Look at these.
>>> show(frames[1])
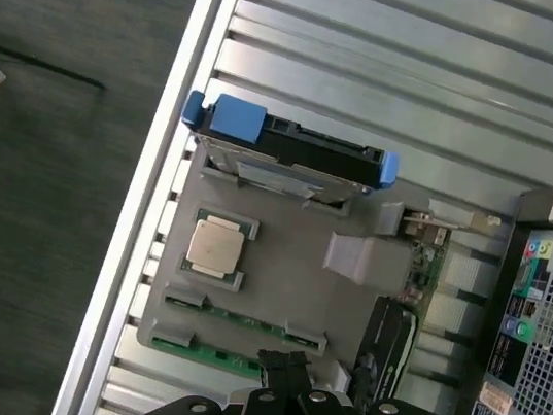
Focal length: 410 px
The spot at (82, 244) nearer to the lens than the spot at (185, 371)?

no

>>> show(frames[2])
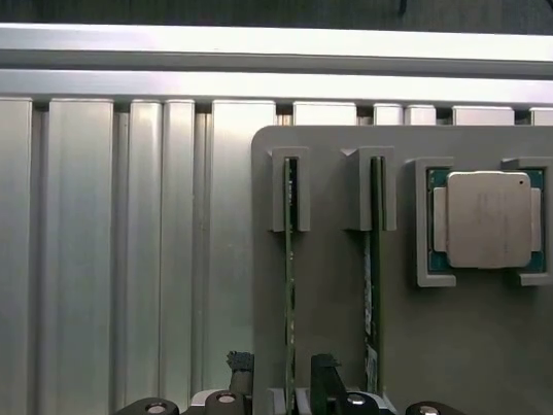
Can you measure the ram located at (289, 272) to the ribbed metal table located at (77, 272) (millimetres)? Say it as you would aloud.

one hundred three millimetres

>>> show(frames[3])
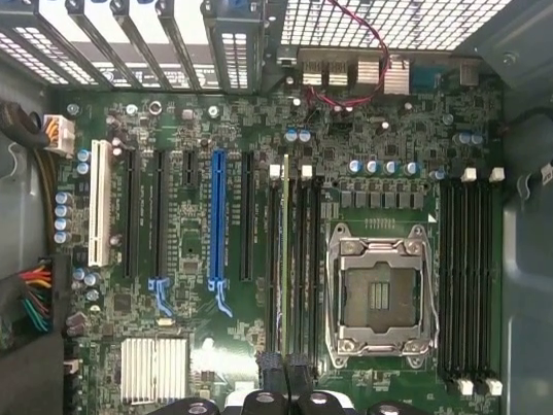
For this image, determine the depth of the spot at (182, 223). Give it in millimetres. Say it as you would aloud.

two hundred eighty-eight millimetres

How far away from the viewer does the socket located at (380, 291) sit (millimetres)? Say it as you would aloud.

two hundred ninety-two millimetres

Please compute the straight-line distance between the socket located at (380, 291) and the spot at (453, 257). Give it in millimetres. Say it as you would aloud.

fifty-nine millimetres

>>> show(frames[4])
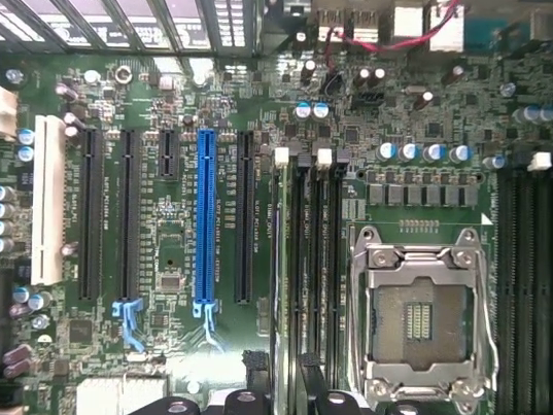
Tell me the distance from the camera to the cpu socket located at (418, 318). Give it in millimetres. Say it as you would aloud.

two hundred twenty-one millimetres

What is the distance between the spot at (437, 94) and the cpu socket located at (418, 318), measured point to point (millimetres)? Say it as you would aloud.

one hundred twenty-five millimetres

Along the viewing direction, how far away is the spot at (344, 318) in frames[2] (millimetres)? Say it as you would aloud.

one hundred eighty-nine millimetres

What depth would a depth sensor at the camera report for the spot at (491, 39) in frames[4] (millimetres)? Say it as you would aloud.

two hundred twenty-nine millimetres

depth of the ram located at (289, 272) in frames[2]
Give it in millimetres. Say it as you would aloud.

one hundred seventy-two millimetres

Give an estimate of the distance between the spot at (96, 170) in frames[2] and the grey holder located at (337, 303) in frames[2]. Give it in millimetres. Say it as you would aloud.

one hundred thirty-one millimetres

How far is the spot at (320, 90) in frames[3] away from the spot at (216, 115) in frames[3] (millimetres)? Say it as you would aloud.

seventy-seven millimetres

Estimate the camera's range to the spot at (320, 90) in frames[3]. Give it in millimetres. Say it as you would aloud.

two hundred ninety-five millimetres

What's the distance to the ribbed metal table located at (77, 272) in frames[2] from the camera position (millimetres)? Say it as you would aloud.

one hundred ninety-one millimetres

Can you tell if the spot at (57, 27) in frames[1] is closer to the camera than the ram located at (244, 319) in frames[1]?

no

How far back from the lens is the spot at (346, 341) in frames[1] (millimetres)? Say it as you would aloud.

three hundred sixty-one millimetres

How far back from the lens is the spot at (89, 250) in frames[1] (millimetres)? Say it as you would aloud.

one thousand one hundred seventy-two millimetres

